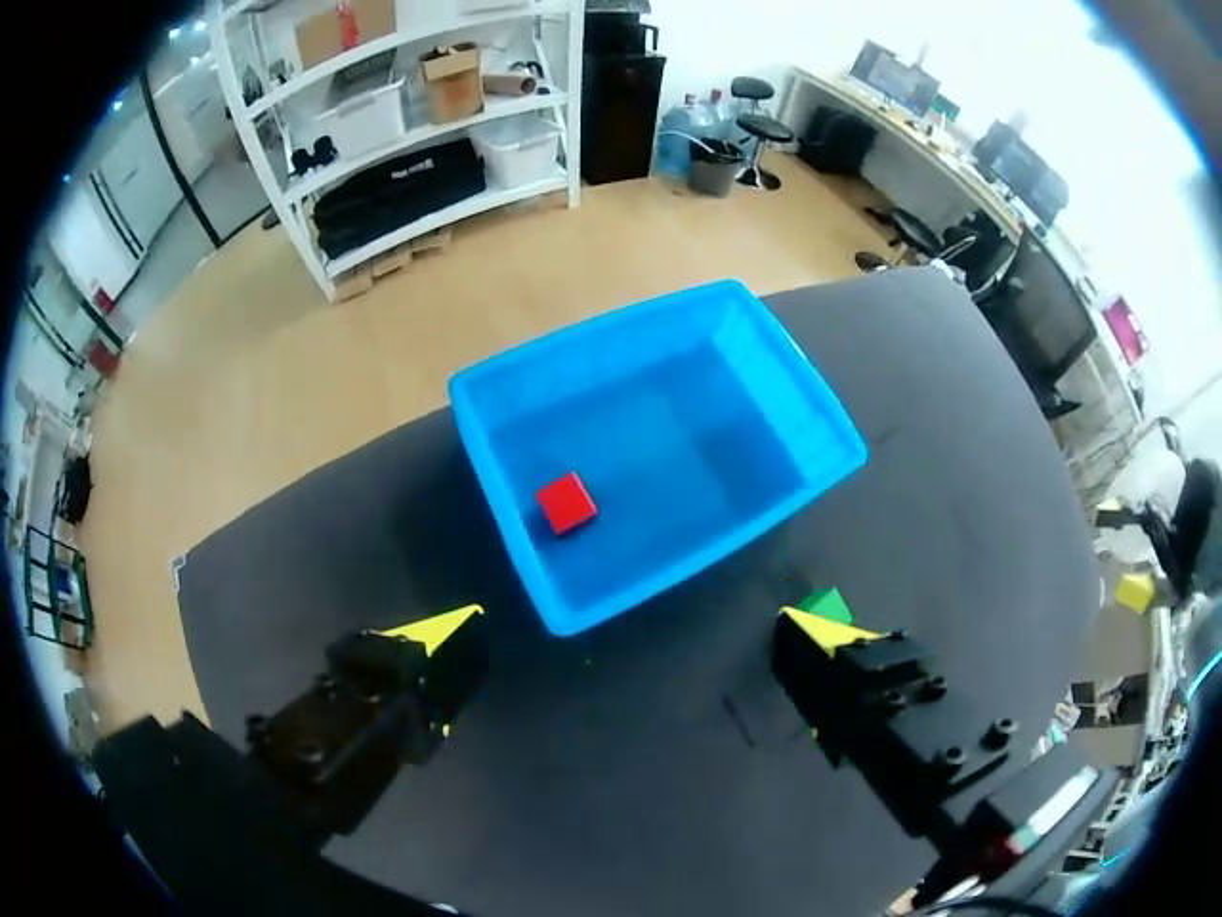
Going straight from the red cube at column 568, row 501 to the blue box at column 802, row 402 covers 0.178 m.
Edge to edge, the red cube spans 0.029 m.
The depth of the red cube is 0.244 m.
